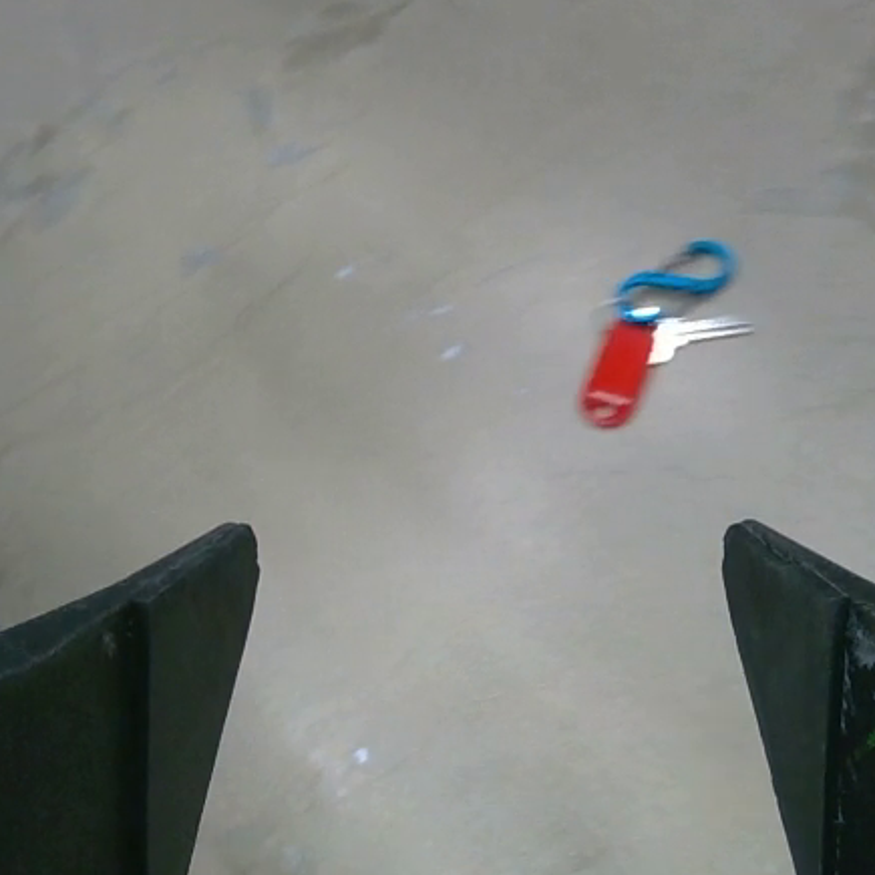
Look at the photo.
Want the blue clip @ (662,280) closer to the image centre? Push it from which side, left or right?
A. left
B. right

B. right

Turn this picture through a full turn: is the blue clip then on the left or right of it?
A. left
B. right

B. right

